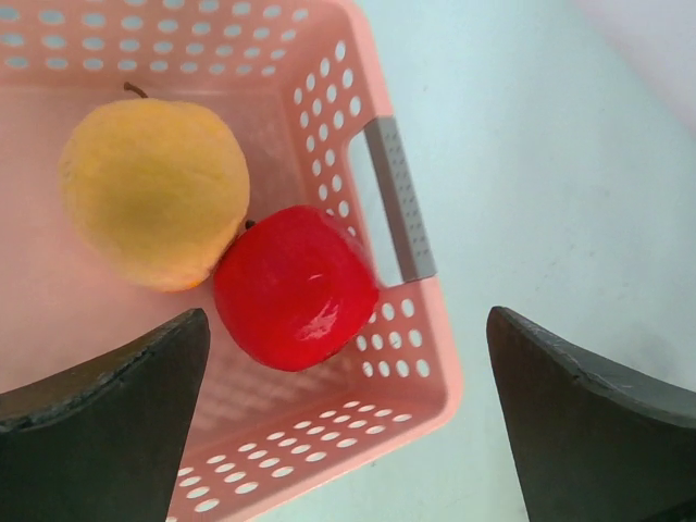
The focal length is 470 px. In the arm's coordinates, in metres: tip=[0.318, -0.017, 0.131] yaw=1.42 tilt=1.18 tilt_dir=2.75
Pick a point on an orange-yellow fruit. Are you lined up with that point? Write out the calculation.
Orange-yellow fruit: pixel (154, 176)
Where the gripper would land if it went straight down: (280, 331)
Error right in the image ≈ -0.056 m
Error up in the image ≈ 0.057 m
Image right, in the arm's axes = (cos(yaw), sin(yaw)) = (cos(1.42), sin(1.42)) = (0.150, 0.989)
Image up, in the arm's axes = (-sin(yaw), cos(yaw)) = (-0.989, 0.150)
Move = error right · image right + error up · image up = -0.056 · (0.150, 0.989) + 0.057 · (-0.989, 0.150) = (-0.065, -0.047) m
New position = tip + move = (0.318, -0.017) + (-0.065, -0.047) = (0.253, -0.064) m
Length of the move = √((-0.065)² + (-0.047)²) = 0.080 m
Lined up (within 0.02 m)? 0.080 ≥ 0.02, so no
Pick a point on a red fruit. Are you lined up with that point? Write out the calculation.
Red fruit: pixel (296, 285)
Where the gripper would land if it went straight down: (280, 331)
Error right in the image ≈ 0.004 m
Error up in the image ≈ 0.019 m
Image right, in the arm's axes = (cos(yaw), sin(yaw)) = (cos(1.42), sin(1.42)) = (0.150, 0.989)
Image up, in the arm's axes = (-sin(yaw), cos(yaw)) = (-0.989, 0.150)
Move = error right · image right + error up · image up = 0.004 · (0.150, 0.989) + 0.019 · (-0.989, 0.150) = (-0.018, 0.007) m
New position = tip + move = (0.318, -0.017) + (-0.018, 0.007) = (0.300, -0.010) m
Length of the move = √((-0.018)² + 0.007²) = 0.019 m
Lined up (within 0.02 m)? 0.019 < 0.02, so yes
